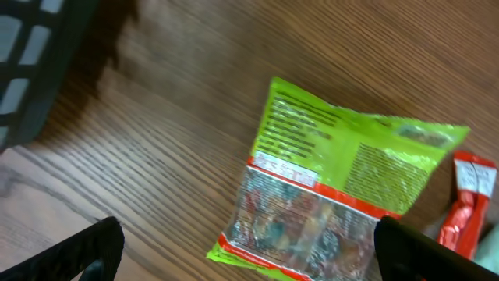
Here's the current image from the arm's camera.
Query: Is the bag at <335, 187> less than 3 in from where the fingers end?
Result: no
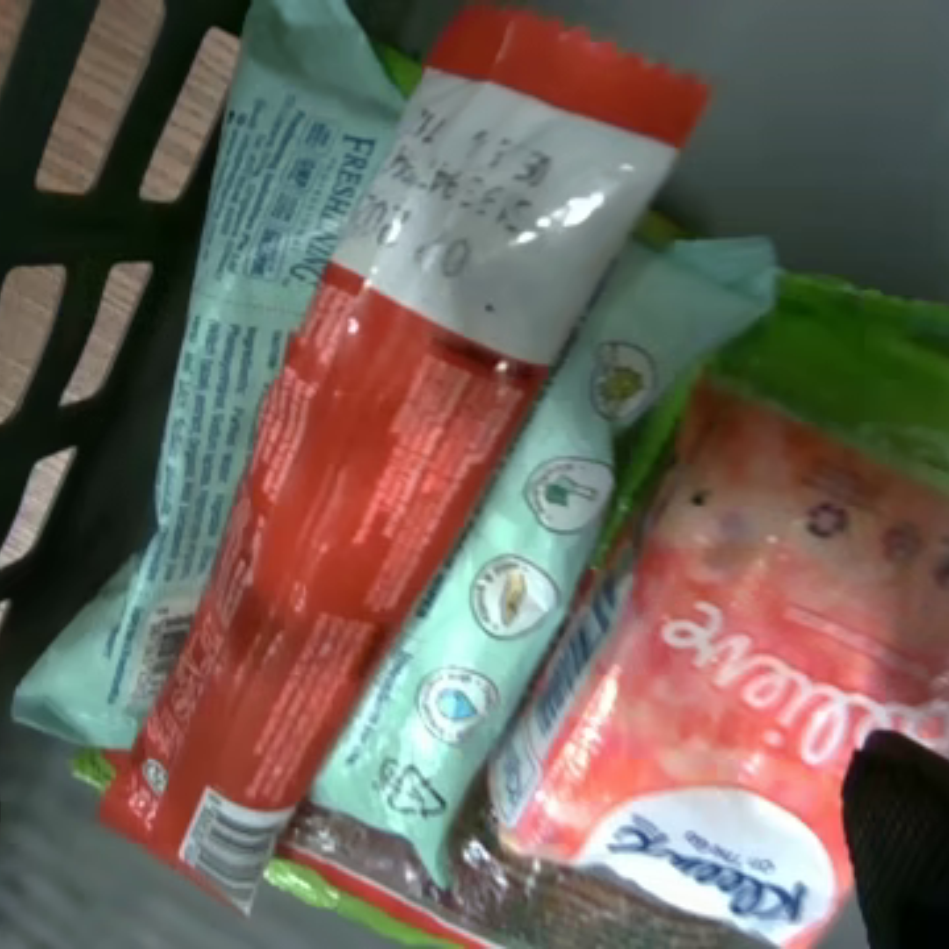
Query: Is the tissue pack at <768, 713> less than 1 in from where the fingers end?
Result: no
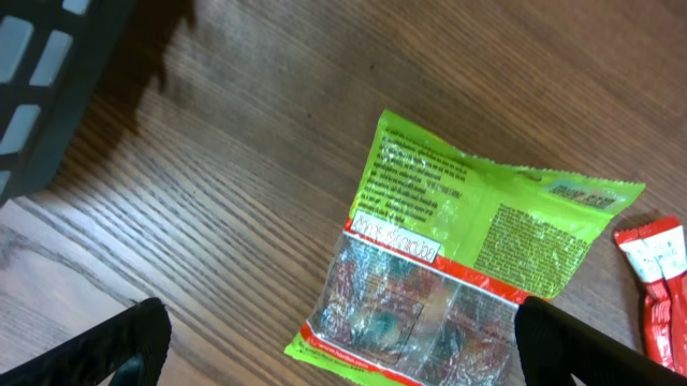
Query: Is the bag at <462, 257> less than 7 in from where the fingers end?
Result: yes
